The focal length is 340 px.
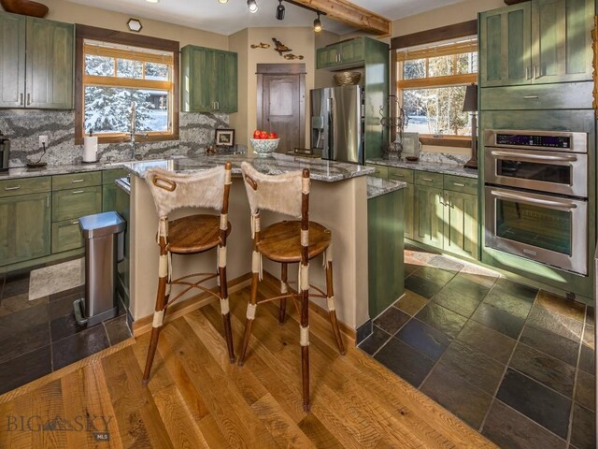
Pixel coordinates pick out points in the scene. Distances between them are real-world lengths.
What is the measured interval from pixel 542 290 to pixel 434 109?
2.51m

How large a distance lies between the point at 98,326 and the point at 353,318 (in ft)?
5.91

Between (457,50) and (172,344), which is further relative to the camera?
(457,50)

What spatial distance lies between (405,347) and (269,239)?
3.77 feet

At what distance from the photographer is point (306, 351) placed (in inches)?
70.1

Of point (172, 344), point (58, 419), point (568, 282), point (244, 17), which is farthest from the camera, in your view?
point (244, 17)

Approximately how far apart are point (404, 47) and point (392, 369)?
4.11 metres

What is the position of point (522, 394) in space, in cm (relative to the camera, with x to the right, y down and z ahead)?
(119, 91, 184)

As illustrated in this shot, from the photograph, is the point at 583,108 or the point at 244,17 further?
the point at 244,17

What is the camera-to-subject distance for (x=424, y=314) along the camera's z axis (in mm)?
2637

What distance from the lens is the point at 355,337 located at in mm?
2240

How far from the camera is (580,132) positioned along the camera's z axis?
8.65 feet

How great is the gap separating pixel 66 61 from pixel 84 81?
0.40 m

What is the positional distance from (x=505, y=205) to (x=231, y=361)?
8.98ft

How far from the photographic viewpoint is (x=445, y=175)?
11.9 ft

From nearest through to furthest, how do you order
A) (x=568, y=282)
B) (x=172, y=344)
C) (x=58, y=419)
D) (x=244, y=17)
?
1. (x=58, y=419)
2. (x=172, y=344)
3. (x=568, y=282)
4. (x=244, y=17)

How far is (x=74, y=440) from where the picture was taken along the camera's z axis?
1553 millimetres

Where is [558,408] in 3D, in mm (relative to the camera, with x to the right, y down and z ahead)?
(1312, 929, 1745)

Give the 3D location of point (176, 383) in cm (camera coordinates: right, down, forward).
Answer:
(-68, 87, 190)

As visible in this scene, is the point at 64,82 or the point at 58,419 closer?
the point at 58,419

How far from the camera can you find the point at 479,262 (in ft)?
11.3

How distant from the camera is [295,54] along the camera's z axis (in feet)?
16.3

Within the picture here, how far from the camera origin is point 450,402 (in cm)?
179
